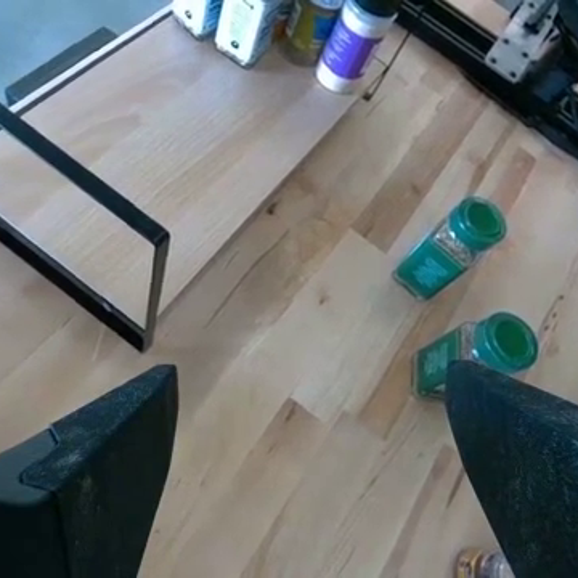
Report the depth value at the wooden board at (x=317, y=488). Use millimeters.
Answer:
402 millimeters
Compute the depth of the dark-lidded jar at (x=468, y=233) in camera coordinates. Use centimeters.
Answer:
41.2 centimeters
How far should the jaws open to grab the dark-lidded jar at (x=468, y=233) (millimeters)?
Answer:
42 millimeters
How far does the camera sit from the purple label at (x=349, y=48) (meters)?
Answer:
0.482 meters
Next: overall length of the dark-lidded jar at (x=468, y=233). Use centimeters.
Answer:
11.0 centimeters
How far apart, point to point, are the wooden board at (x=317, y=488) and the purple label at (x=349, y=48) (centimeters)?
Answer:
38.9 centimeters
